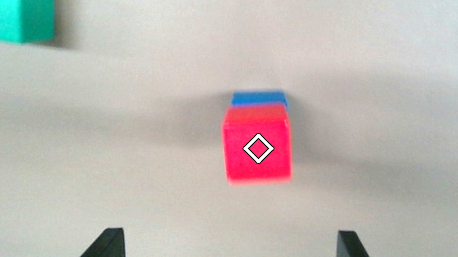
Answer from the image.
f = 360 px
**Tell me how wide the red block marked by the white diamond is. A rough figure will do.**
5 centimetres.

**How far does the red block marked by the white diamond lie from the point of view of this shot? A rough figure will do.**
28 centimetres.

